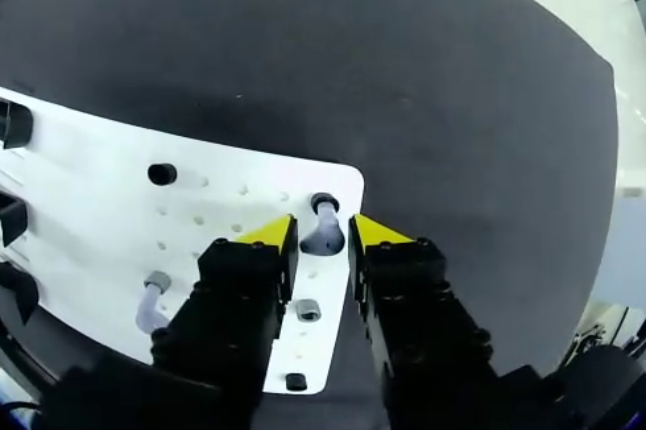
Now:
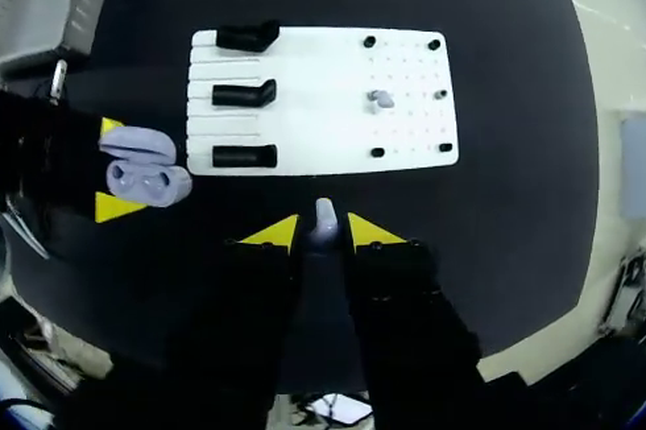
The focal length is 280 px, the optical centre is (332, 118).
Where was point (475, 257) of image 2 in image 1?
out of view
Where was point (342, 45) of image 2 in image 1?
[122, 167]
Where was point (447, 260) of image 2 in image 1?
out of view
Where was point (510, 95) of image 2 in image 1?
[478, 286]
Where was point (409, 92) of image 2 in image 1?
hidden
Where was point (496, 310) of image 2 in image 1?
out of view
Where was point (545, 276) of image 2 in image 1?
out of view
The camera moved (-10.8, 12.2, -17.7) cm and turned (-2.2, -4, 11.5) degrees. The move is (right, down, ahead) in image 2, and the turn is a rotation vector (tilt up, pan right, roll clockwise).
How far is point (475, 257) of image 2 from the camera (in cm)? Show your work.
Match in image 1: out of view, so can't triangulate
Depth ≈ 29.0 cm
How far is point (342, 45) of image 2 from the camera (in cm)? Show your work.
Match in image 1: (122, 167)
Lens distortion: too large to triangulate
Depth ≈ 29.9 cm
